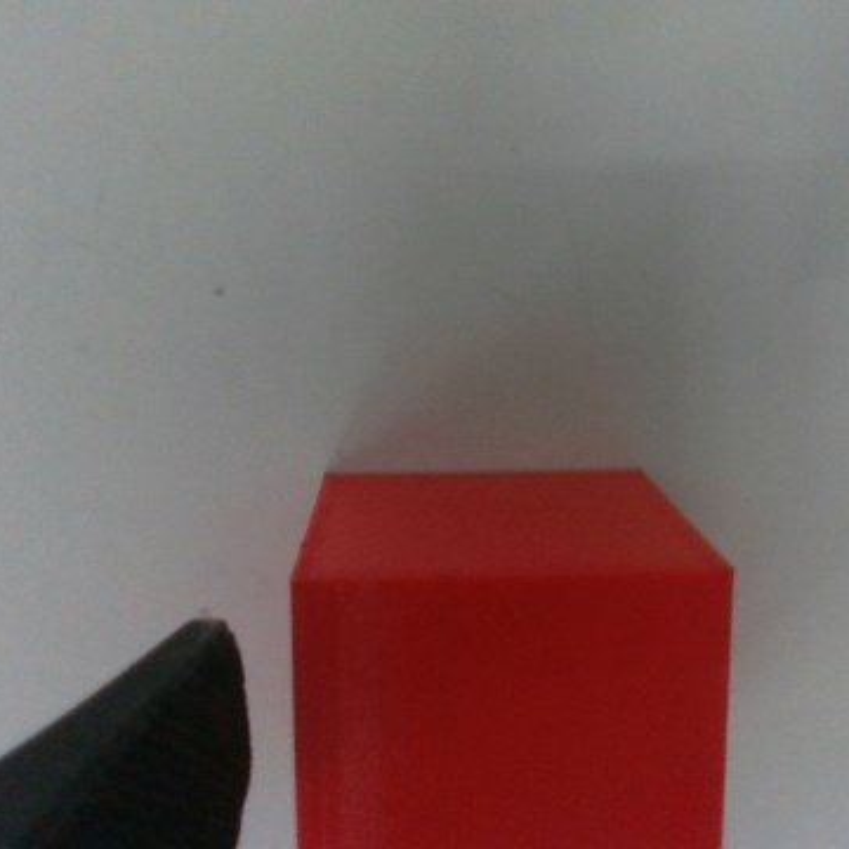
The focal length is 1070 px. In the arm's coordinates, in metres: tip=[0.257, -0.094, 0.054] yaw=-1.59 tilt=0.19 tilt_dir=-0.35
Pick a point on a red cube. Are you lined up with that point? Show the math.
Red cube: at (510, 649)
Going straight down, the gripper lands at: (570, 692)
Offset right in the picture ≈ -0.006 m
Offset up in the picture ≈ 0.006 m
Picture right, in the arm's axes = (cos(yaw), sin(yaw)) = (cos(-1.59), sin(-1.59)) = (-0.019, -1.000)
Picture up, in the arm's axes = (-sin(yaw), cos(yaw)) = (1.000, -0.019)
Move = offset right × picture right + offset up × picture up = -0.006 × (-0.019, -1.000) + 0.006 × (1.000, -0.019) = (0.006, 0.006) m
Goal = tip + move = (0.257, -0.094) + (0.006, 0.006) = (0.263, -0.088) m
Distance to move = √(0.006² + 0.006²) = 0.008 m
Lined up (within 0.02 m)? 0.008 < 0.02, so yes
